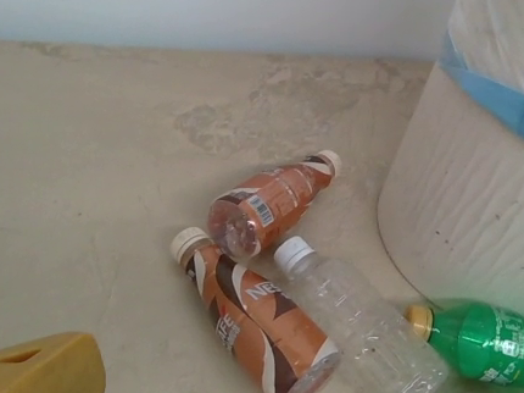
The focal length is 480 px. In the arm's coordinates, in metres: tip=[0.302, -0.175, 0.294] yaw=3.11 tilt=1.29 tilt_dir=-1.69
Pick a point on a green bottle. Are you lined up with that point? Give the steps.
Green bottle: pixel (500, 341)
Where the gripper would land, going straight down: below the image
Error right in the image ≈ 0.202 m
Error up in the image ≈ 0.138 m
Image right, in the arm's axes = (cos(yaw), sin(yaw)) = (cos(3.11), sin(3.11)) = (-1.000, 0.032)
Image up, in the arm's axes = (-sin(yaw), cos(yaw)) = (-0.032, -1.000)
Move = error right × image right + error up × image up = 0.202 × (-1.000, 0.032) + 0.138 × (-0.032, -1.000) = (-0.206, -0.132) m
New position = tip + move = (0.302, -0.175) + (-0.206, -0.132) = (0.096, -0.307) m
Distance to move = √((-0.206)² + (-0.132)²) = 0.245 m
Lined up (within 0.02 m)? 0.245 ≥ 0.02, so no
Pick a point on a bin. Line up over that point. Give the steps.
Bin: pixel (518, 216)
Where the gripper would land, going straight down: below the image
Error right in the image ≈ 0.175 m
Error up in the image ≈ 0.184 m
Image right, in the arm's axes = (cos(yaw), sin(yaw)) = (cos(3.11), sin(3.11)) = (-1.000, 0.032)
Image up, in the arm's axes = (-sin(yaw), cos(yaw)) = (-0.032, -1.000)
Move = error right × image right + error up × image up = 0.175 × (-1.000, 0.032) + 0.184 × (-0.032, -1.000) = (-0.181, -0.178) m
New position = tip + move = (0.302, -0.175) + (-0.181, -0.178) = (0.121, -0.353) m
Distance to move = √((-0.181)² + (-0.178)²) = 0.254 m
Lined up to begin with (within 0.02 m)? 0.254 ≥ 0.02, so no
